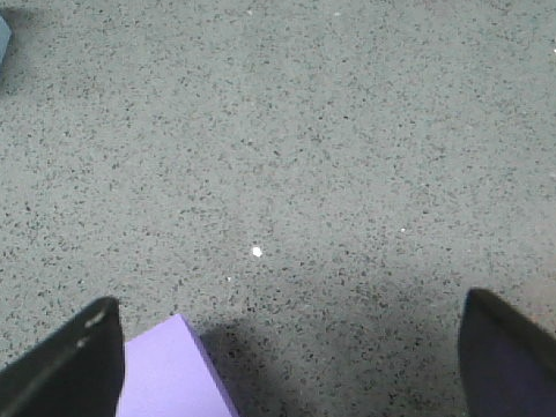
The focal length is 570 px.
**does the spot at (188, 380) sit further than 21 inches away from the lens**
no

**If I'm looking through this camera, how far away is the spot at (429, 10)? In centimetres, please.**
roughly 38.2 centimetres

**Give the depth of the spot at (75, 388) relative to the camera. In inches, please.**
roughly 3.7 inches

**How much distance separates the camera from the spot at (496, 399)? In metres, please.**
roughly 0.100 metres

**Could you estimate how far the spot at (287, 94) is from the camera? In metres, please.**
roughly 0.357 metres

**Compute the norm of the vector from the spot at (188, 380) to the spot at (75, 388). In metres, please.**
roughly 0.148 metres

